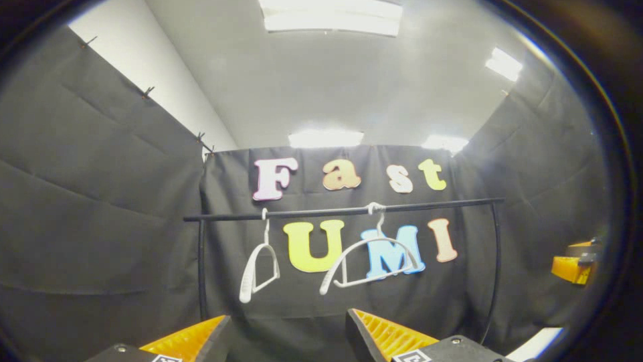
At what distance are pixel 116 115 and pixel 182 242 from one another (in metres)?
0.86

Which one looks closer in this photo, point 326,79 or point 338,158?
point 338,158

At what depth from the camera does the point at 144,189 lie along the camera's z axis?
2.522ft

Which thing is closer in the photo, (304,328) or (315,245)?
(304,328)

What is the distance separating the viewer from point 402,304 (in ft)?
3.01

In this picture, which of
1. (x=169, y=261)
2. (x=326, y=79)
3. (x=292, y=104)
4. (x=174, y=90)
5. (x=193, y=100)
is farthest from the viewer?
(x=292, y=104)

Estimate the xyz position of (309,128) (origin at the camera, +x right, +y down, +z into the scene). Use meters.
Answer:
(-0.161, -0.929, 3.225)

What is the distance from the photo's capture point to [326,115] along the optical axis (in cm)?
295.6

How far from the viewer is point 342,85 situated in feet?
7.99

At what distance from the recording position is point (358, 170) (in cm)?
147.5

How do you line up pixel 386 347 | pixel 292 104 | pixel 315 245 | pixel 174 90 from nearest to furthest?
pixel 386 347 < pixel 315 245 < pixel 174 90 < pixel 292 104

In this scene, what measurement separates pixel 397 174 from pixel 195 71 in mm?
2577

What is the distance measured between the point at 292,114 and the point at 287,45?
121.8cm

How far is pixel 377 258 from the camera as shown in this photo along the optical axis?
3.419 feet

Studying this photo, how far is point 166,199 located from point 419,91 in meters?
2.95

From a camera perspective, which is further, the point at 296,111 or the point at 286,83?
the point at 296,111

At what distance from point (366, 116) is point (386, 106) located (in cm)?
34.9

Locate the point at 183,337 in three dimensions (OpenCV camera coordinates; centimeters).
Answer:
(-8.0, 10.8, 7.6)

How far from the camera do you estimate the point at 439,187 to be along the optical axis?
4.567 feet

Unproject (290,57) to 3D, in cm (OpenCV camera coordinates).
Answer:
(-25.7, -159.8, 203.2)

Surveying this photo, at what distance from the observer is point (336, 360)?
0.71 metres

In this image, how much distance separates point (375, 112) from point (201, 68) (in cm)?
235.3

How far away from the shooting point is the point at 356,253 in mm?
1062
